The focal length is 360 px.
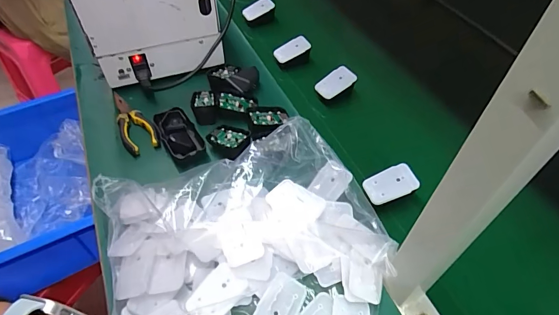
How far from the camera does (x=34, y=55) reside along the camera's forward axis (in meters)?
1.263

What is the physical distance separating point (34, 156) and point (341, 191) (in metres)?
0.760

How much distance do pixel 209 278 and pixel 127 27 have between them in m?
0.417

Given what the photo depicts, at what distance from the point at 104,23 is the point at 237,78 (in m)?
0.220

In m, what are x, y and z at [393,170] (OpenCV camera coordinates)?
(0.158, 0.018, 0.505)

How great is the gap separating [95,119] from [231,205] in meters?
0.363

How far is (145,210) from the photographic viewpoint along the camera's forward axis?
45.7cm

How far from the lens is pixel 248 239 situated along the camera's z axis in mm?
428

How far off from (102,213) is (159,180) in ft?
0.283

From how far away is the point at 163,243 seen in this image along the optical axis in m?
0.429

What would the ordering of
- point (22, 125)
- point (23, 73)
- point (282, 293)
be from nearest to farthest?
point (282, 293) < point (22, 125) < point (23, 73)

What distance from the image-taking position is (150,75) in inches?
25.48

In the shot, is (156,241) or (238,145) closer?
(156,241)

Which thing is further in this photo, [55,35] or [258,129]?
[55,35]

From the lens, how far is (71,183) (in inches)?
29.46

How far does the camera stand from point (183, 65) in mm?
652

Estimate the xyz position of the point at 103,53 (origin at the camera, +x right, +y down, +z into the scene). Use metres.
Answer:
(-0.287, -0.170, 0.590)

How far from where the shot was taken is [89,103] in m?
0.652

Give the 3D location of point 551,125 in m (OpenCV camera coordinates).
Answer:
(0.146, -0.017, 0.196)

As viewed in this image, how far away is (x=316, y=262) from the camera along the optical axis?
426 millimetres

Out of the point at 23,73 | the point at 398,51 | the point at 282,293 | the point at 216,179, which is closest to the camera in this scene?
the point at 282,293

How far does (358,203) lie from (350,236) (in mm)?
52

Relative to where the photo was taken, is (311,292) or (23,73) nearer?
(311,292)
